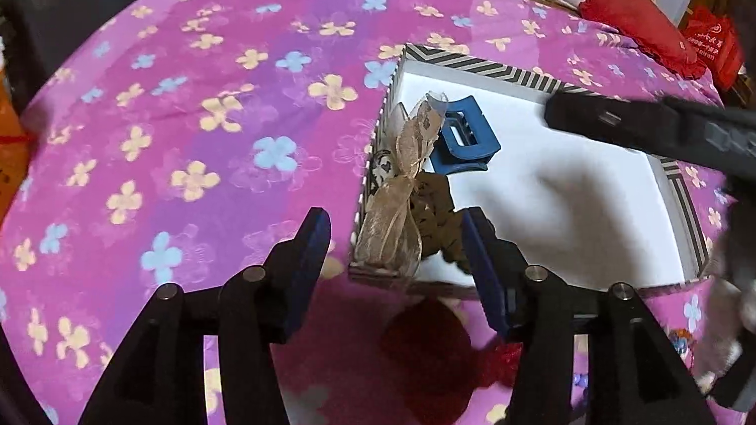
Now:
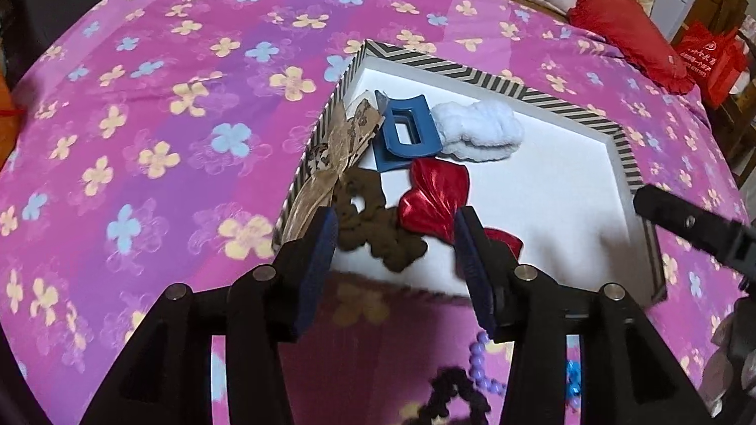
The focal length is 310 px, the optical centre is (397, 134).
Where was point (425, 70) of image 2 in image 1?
[466, 71]
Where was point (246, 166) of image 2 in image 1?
[296, 180]
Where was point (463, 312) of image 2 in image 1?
hidden
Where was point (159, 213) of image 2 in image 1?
[202, 239]
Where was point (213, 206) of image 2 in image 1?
[264, 227]
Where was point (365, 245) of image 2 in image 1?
[438, 252]
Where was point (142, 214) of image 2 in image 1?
[181, 241]
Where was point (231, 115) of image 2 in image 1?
[271, 128]
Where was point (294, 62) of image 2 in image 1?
[331, 70]
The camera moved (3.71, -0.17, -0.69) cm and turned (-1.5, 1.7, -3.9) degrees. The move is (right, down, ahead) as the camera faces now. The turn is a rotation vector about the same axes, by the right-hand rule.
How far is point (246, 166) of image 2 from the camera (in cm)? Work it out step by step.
Same point in image 1: (296, 180)
Lens distortion: too large to triangulate
Depth by eye ≈ 22.7 cm
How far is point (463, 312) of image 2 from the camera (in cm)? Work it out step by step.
Same point in image 1: hidden, so can't triangulate
Depth by eye ≈ 18.6 cm
